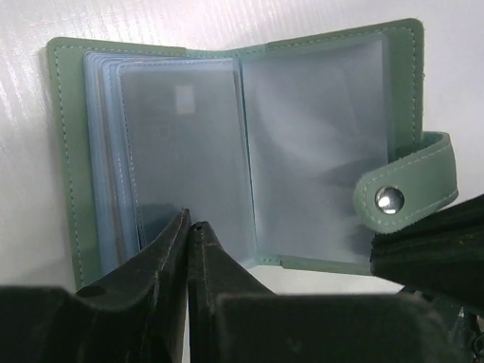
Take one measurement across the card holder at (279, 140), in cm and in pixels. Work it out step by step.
Actual span ≈ 14.1 cm
Opposite edges: (64, 163), (450, 143)
Span in the image = √((450 − 64)² + (163 − 143)²) = 387 px
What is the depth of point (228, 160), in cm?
16.5
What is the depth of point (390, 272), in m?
0.135
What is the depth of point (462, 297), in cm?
12.6
